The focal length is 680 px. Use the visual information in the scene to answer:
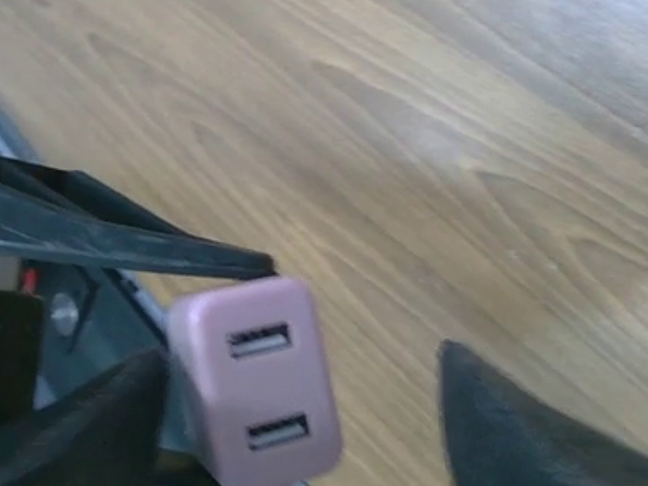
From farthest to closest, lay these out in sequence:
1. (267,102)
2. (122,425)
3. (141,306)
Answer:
(141,306), (267,102), (122,425)

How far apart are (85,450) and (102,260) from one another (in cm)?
5.2

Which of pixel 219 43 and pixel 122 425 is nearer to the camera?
pixel 122 425

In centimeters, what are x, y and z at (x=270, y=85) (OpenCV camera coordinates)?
(-2.6, -7.7, 33.6)

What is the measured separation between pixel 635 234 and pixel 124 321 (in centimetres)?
31.7

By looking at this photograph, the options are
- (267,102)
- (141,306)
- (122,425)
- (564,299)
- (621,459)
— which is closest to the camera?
(621,459)

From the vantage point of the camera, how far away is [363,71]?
0.298m

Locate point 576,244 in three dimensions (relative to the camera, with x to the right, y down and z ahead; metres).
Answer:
(0.091, 0.001, 0.244)

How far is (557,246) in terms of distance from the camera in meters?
0.249

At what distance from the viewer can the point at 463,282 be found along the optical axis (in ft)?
0.904

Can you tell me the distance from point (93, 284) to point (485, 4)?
1.028 ft

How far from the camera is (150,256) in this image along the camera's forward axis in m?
0.144

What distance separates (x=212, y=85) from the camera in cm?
36.3

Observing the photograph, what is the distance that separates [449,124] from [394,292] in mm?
76

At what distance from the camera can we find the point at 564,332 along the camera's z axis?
24.9cm

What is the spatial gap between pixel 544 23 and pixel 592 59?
23mm

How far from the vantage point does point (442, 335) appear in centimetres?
28.5

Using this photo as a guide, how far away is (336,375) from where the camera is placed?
12.82 inches

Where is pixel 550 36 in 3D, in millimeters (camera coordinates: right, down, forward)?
(81, -73, 244)

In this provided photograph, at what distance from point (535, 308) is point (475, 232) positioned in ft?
0.124

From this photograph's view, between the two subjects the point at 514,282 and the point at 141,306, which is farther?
the point at 141,306

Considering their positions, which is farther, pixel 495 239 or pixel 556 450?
pixel 495 239

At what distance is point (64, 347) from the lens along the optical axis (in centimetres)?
48.5
